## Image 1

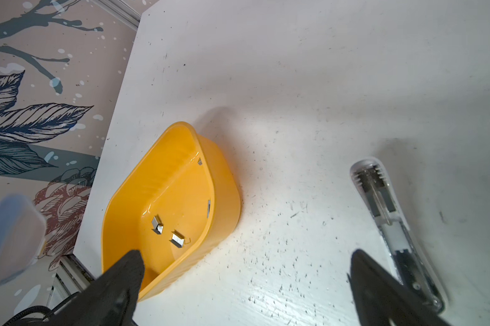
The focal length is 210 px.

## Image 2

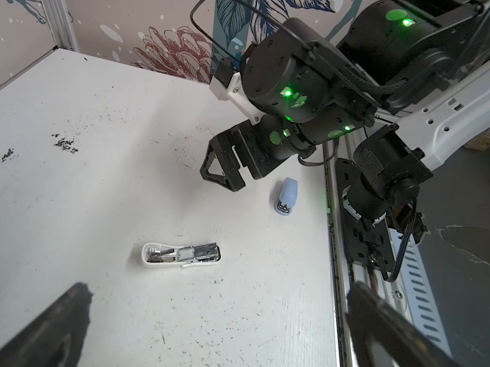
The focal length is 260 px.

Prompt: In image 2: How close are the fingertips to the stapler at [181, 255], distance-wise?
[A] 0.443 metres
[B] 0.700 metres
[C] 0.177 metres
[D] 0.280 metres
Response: D

